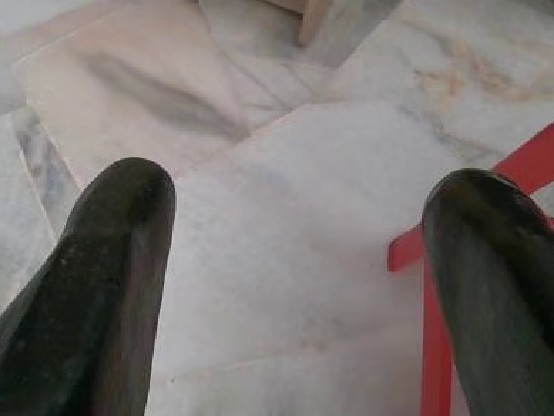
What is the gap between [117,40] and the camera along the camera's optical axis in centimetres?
80.3

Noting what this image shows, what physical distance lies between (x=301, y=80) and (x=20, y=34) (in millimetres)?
396

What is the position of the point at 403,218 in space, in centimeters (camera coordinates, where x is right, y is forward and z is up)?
(15.9, 73.7, -1.3)

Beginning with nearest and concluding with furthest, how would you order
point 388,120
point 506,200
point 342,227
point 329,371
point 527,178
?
1. point 506,200
2. point 527,178
3. point 329,371
4. point 342,227
5. point 388,120

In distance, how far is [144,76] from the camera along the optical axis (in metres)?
0.78

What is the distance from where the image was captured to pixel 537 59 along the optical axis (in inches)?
35.40

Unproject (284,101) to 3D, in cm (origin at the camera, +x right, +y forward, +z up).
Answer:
(0.9, 79.4, 14.6)

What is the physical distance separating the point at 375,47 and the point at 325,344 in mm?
453

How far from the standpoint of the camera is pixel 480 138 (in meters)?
0.81

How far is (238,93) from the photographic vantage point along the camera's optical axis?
79.1 centimetres

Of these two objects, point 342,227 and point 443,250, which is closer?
point 443,250

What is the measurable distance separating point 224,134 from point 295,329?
268 mm

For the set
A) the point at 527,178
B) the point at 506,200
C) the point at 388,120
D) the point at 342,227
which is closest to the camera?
the point at 506,200

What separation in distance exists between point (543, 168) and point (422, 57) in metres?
0.46

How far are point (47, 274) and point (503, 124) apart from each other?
0.85m

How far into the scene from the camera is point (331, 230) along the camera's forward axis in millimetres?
715

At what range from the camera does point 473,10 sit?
3.043ft

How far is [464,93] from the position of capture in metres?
0.85

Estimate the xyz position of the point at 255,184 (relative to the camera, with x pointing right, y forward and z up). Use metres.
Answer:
(-0.027, 0.730, 0.030)

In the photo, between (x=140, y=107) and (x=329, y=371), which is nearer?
(x=329, y=371)

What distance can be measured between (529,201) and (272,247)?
2.000 feet

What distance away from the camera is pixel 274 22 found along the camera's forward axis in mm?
859

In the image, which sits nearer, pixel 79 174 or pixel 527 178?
pixel 527 178
